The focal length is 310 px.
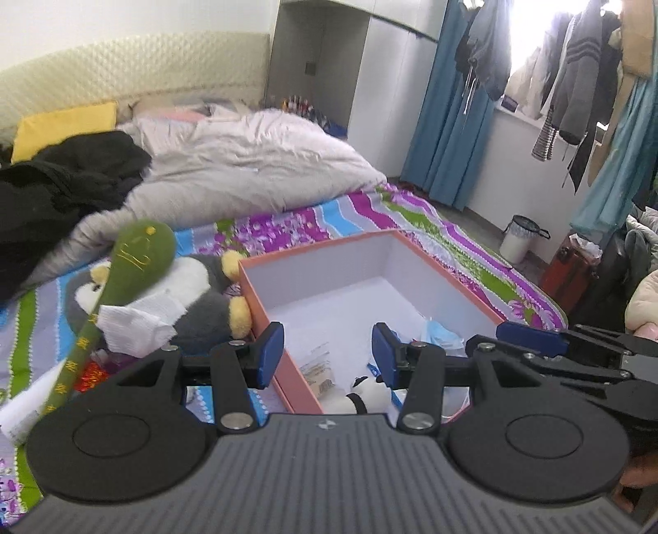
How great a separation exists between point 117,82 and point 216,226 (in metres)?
1.41

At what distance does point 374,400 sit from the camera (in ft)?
1.15

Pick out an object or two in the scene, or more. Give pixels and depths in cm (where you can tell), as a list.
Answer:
- small panda plush [368, 394]: 35.4 cm
- grey duvet [255, 164]
- bin [520, 238]: 180.7 cm
- grey penguin plush [193, 296]: 39.6 cm
- clear packet [319, 370]
- red foil wrapper [93, 374]: 29.8 cm

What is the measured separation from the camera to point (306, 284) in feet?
1.78

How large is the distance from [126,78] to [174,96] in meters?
0.33

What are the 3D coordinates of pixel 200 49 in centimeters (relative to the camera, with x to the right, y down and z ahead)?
(-75.9, -123.3, 139.4)

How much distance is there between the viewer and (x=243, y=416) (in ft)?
0.20

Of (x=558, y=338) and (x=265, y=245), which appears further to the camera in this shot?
(x=265, y=245)

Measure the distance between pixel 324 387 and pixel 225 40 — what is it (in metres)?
1.94

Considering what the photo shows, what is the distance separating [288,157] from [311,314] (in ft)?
1.98

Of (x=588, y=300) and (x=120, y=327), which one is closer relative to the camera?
(x=120, y=327)

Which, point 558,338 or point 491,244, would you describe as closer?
point 558,338

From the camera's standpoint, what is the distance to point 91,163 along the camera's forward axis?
2.138 feet

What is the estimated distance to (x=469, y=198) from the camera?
230.9 centimetres

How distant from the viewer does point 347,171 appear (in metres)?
0.99

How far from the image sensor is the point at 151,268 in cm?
37.8

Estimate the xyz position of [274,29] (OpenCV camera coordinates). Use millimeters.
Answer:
(-348, -1483, 1576)

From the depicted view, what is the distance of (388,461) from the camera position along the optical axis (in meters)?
0.05
